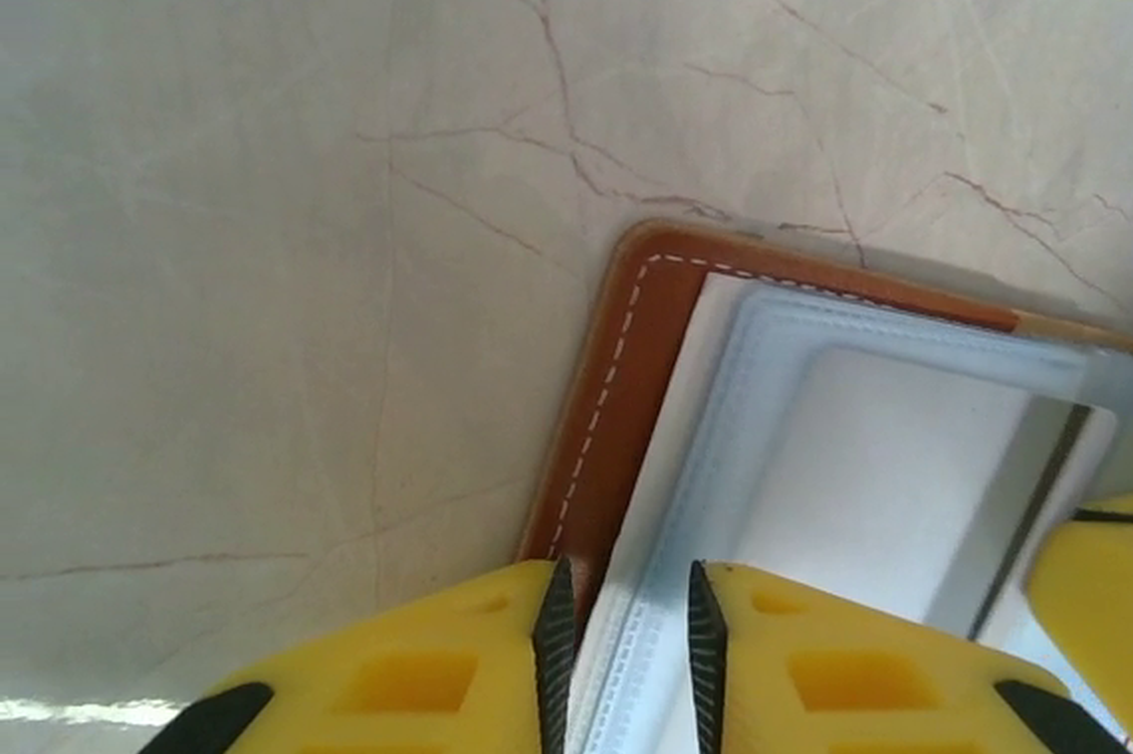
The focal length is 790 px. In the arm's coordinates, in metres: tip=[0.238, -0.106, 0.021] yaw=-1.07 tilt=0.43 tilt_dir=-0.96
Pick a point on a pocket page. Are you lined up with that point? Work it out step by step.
Pocket page: at (646, 623)
Going straight down, the gripper lands at: (620, 583)
Gap right in the image ≈ 0.004 m
Gap up in the image ≈ -0.008 m
Image right, in the arm's axes = (cos(yaw), sin(yaw)) = (cos(-1.07), sin(-1.07)) = (0.480, -0.877)
Image up, in the arm's axes = (-sin(yaw), cos(yaw)) = (0.877, 0.480)
Move = gap right × image right + gap up × image up = 0.004 × (0.480, -0.877) + (-0.008) × (0.877, 0.480) = (-0.005, -0.007) m
New position = tip + move = (0.238, -0.106) + (-0.005, -0.007) = (0.233, -0.113) m
Length of the move = √((-0.005)² + (-0.007)²) = 0.009 m
Lined up (within 0.02 m)? 0.009 < 0.02, so yes
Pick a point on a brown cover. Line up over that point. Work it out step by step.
Brown cover: at (608, 404)
Going straight down, the gripper lands at: (620, 583)
Gap right in the image ≈ 0.000 m
Gap up in the image ≈ 0.024 m
Image right, in the arm's axes = (cos(yaw), sin(yaw)) = (cos(-1.07), sin(-1.07)) = (0.480, -0.877)
Image up, in the arm's axes = (-sin(yaw), cos(yaw)) = (0.877, 0.480)
Move = gap right × image right + gap up × image up = 0.000 × (0.480, -0.877) + 0.024 × (0.877, 0.480) = (0.021, 0.012) m
New position = tip + move = (0.238, -0.106) + (0.021, 0.012) = (0.259, -0.094) m
Length of the move = √(0.021² + 0.012²) = 0.024 m
Already lined up (within 0.02 m)? 0.024 ≥ 0.02, so no
